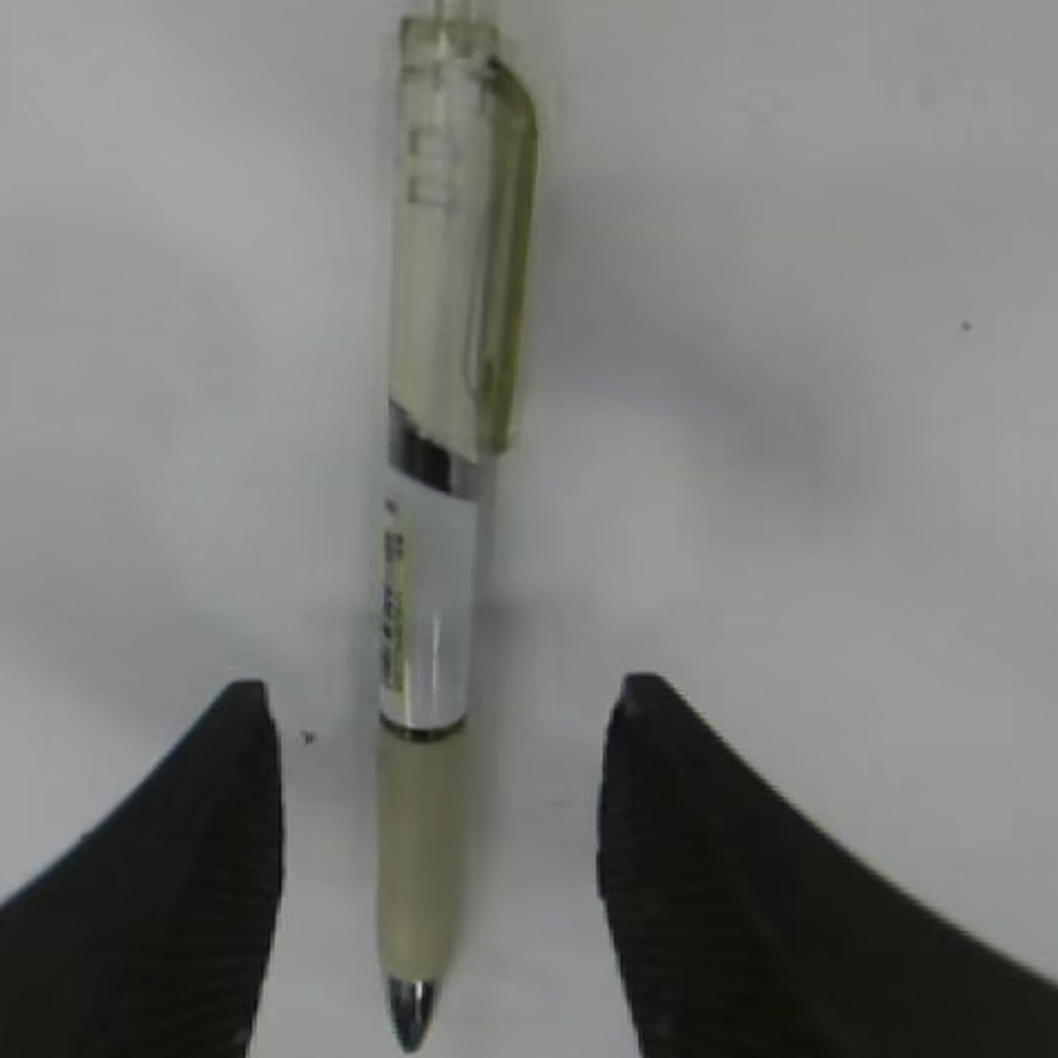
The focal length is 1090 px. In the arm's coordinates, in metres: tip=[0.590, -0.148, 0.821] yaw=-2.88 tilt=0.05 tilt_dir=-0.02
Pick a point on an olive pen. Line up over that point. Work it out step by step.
Olive pen: pixel (440, 568)
Spot straight below the gripper: (437, 634)
Gap right in the image ~ 0.001 m
Gap up in the image ~ 0.009 m
Image right, in the arm's axes = (cos(yaw), sin(yaw)) = (cos(-2.88), sin(-2.88)) = (-0.966, -0.259)
Image up, in the arm's axes = (-sin(yaw), cos(yaw)) = (0.259, -0.966)
Move = gap right * image right + gap up * image up = 0.001 * (-0.966, -0.259) + 0.009 * (0.259, -0.966) = (0.001, -0.009) m
New position = tip + move = (0.590, -0.148) + (0.001, -0.009) = (0.591, -0.157) m
Distance to move = sqrt(0.001**2 + (-0.009)**2) = 0.009 m
Lined up before the move (within 0.02 m)? 0.009 < 0.02, so yes
